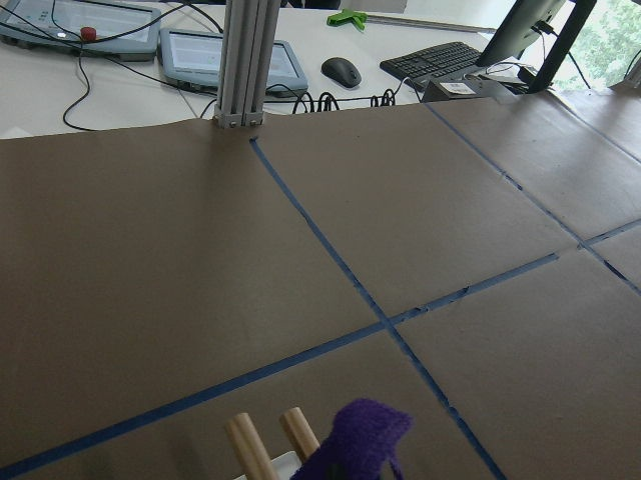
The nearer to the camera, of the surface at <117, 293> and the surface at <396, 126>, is the surface at <117, 293>.
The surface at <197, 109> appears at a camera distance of 35.3in.
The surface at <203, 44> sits 40.1in from the camera.
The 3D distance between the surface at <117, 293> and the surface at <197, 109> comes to 21.4in.
